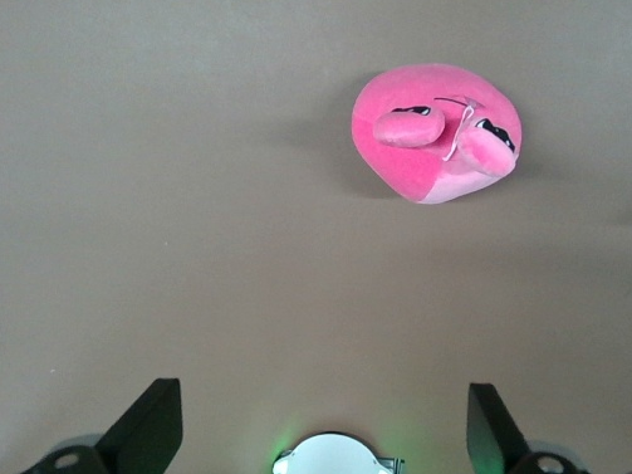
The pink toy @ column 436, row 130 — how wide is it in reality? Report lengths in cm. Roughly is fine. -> 17 centimetres
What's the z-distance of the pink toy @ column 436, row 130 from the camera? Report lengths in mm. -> 416 millimetres
